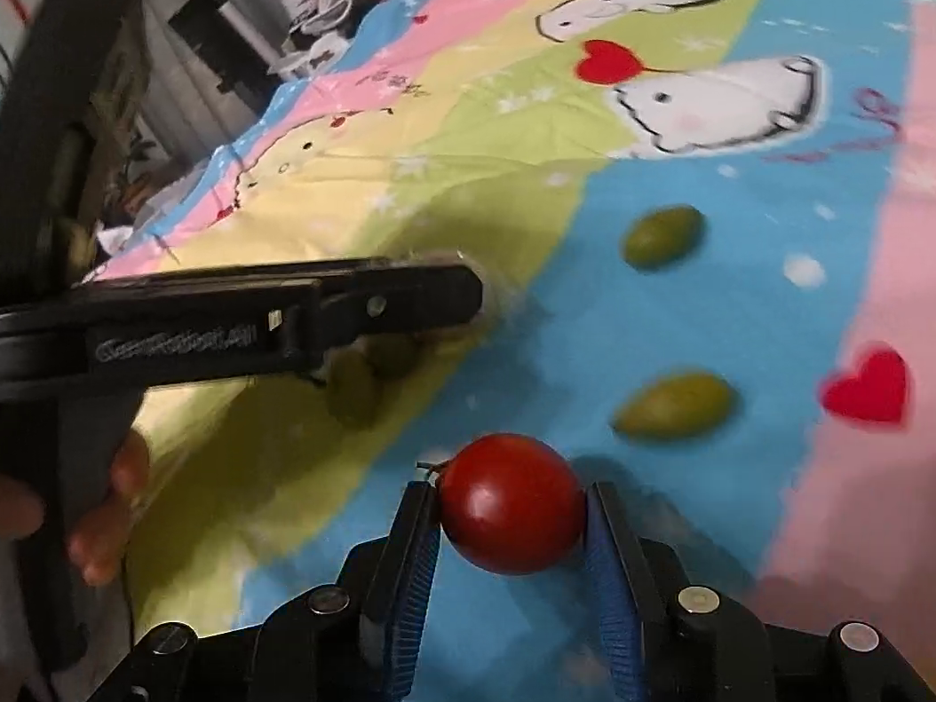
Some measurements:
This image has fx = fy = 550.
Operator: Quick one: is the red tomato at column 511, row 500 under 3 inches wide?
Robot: Yes
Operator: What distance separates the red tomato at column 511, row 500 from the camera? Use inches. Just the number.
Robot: 4
